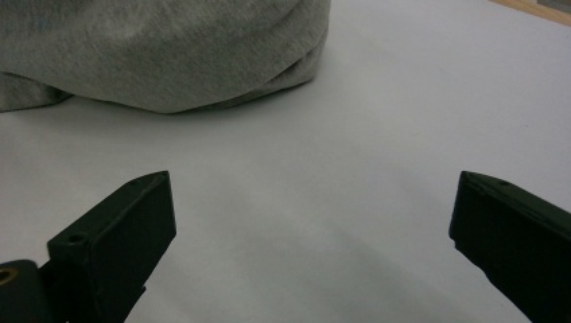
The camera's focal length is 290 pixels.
Relative to the camera, pixel <376, 302> sits at a depth of 11.7 centimeters.
The camera depth at pixel <353, 241> is 13.1 centimeters.
A straight line from pixel <353, 241> to pixel <426, 271> would be 3.3 centimeters long.
